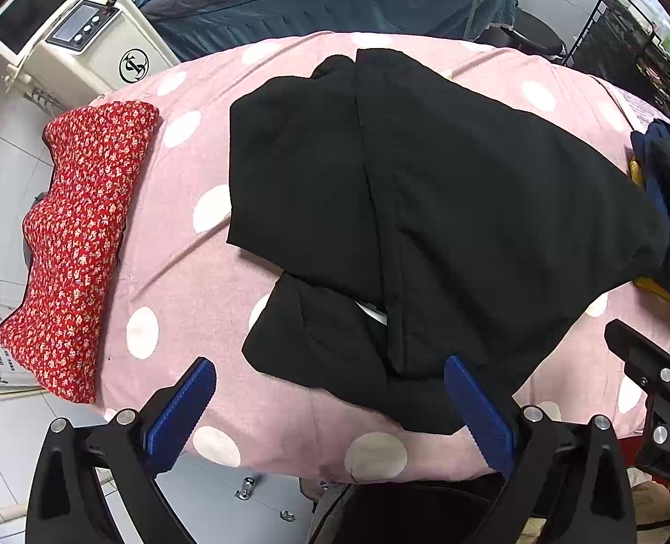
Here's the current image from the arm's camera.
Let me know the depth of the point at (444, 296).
21 cm.
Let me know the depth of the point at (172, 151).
37 cm.
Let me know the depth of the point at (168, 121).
39 cm.
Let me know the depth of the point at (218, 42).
91 cm.
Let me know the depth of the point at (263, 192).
26 cm.
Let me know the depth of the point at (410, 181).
20 cm.
